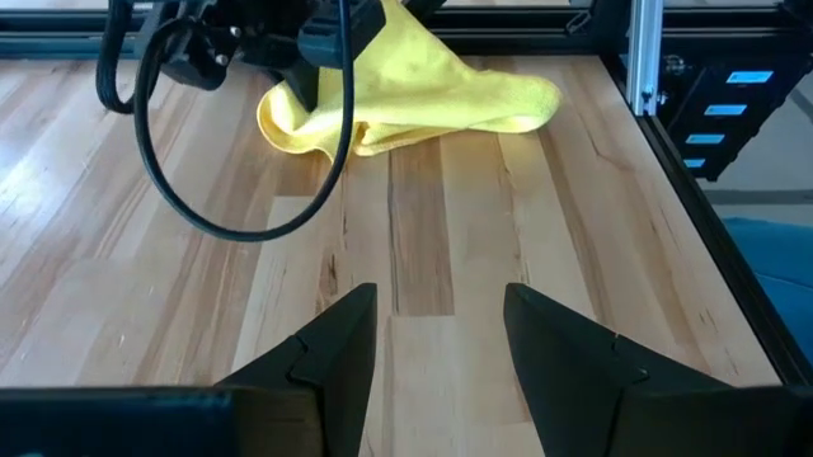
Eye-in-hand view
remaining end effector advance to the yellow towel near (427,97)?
0.262 meters
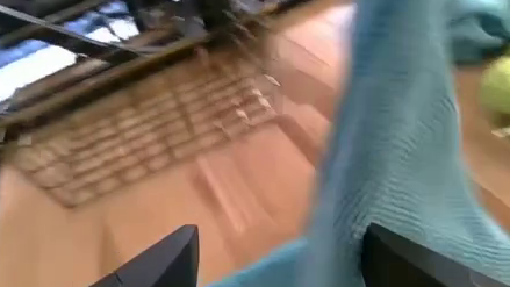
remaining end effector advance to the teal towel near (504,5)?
0.300 meters
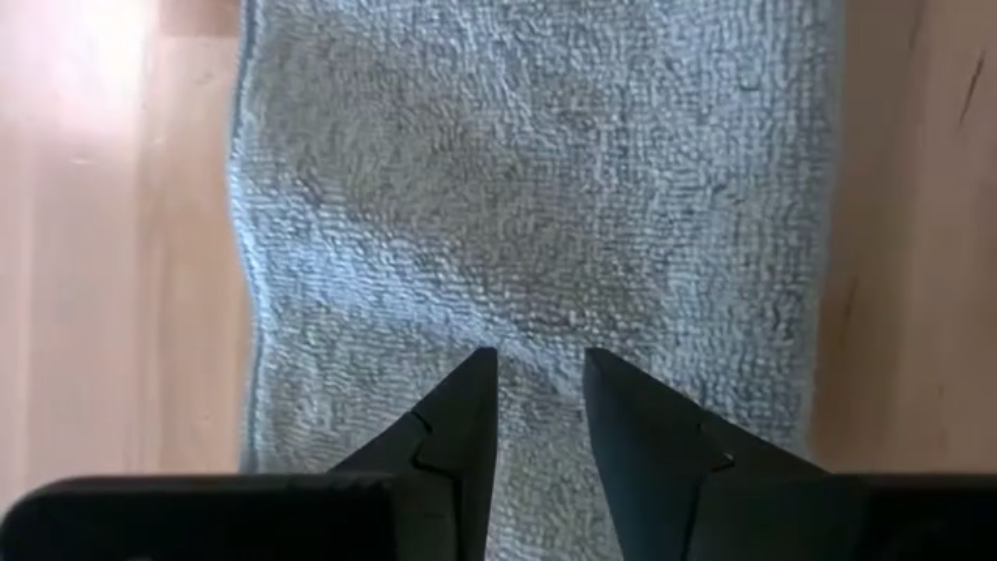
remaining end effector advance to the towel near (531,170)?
0.035 meters
